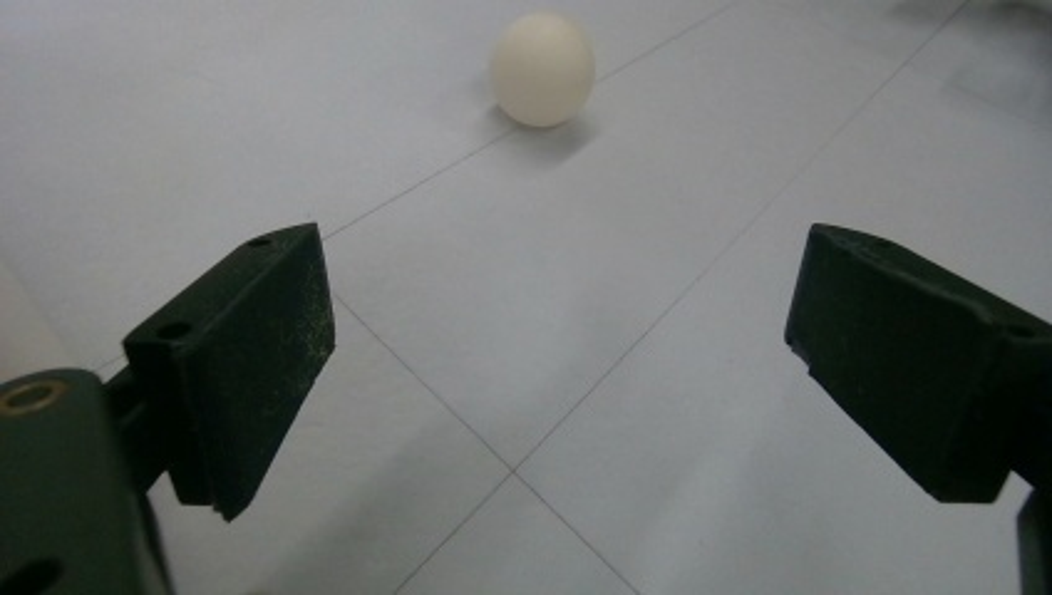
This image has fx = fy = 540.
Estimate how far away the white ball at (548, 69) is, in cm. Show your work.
Real size ≈ 3.7 cm
Endpoints: (490, 69), (594, 69)
Size in the image = 594 - 490 = 104 px
Distance = focal length · real size / size in the image = 540 · 3.7 / 104 = 19.2 cm
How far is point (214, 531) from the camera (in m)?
0.116
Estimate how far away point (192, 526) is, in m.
0.117
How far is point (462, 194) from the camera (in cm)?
18.7
